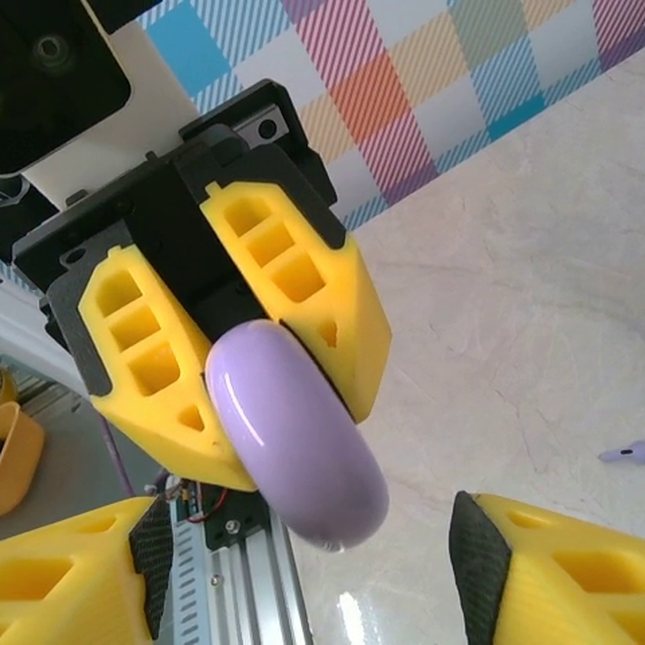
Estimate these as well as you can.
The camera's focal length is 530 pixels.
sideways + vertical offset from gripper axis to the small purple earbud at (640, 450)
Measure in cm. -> right by 24.1, down by 17.5
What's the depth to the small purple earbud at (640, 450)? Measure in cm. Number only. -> 37.6
